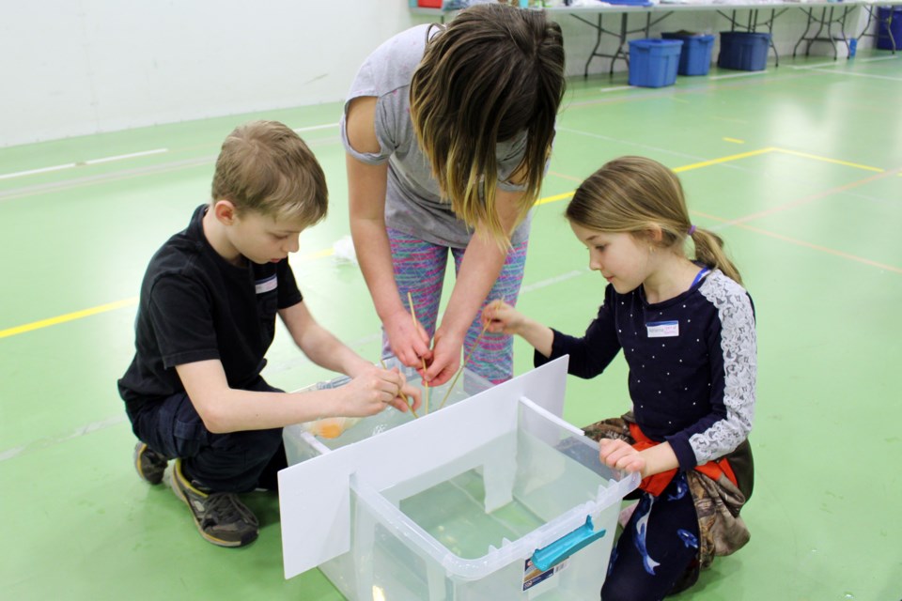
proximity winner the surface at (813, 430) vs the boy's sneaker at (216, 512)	boy's sneaker at (216, 512)
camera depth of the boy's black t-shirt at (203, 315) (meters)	2.07
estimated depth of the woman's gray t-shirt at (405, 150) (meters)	2.20
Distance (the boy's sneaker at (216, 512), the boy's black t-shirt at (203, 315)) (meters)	0.44
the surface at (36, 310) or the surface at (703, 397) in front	surface at (703, 397)
